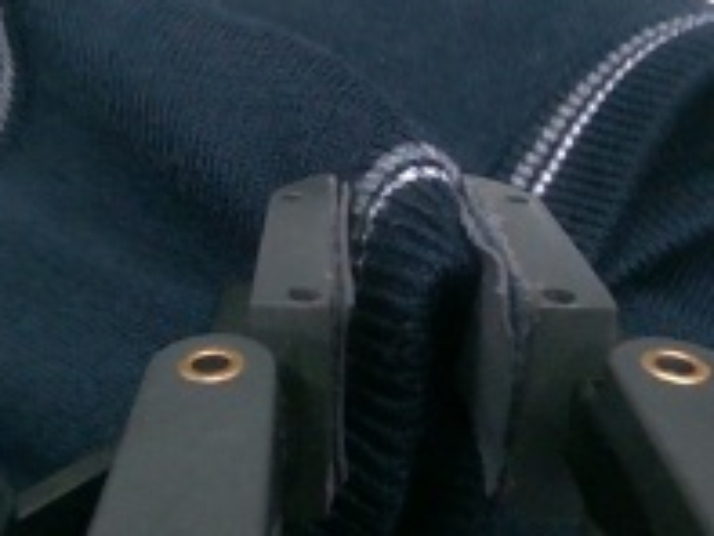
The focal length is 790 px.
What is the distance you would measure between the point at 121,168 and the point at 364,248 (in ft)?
0.282

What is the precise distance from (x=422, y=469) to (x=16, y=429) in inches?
2.95

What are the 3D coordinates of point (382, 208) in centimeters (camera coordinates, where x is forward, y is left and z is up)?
(10.6, -0.3, 0.8)

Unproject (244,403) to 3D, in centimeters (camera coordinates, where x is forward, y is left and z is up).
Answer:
(6.7, 0.9, -1.1)

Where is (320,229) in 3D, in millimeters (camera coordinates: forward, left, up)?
(93, 4, 5)

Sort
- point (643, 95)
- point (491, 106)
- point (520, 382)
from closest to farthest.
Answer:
1. point (520, 382)
2. point (643, 95)
3. point (491, 106)

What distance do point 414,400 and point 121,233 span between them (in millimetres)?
92

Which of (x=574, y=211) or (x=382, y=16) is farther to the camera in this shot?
(x=382, y=16)

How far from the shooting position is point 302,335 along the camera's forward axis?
78mm

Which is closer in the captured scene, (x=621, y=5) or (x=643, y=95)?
(x=643, y=95)

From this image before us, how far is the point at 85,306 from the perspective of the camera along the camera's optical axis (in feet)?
0.510

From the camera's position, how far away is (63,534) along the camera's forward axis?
0.065m

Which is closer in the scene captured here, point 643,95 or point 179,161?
point 643,95

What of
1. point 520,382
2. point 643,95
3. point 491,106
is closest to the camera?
point 520,382

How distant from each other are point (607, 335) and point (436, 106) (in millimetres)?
92

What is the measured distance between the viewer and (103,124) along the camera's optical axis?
168 millimetres

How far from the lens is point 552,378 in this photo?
0.265ft

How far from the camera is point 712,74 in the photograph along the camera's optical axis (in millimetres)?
119

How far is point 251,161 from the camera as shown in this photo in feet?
0.476

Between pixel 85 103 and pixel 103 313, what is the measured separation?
5.0 cm

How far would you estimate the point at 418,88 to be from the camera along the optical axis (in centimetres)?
16.5

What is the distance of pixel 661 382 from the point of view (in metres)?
0.070

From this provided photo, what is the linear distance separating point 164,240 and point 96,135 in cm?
3.0
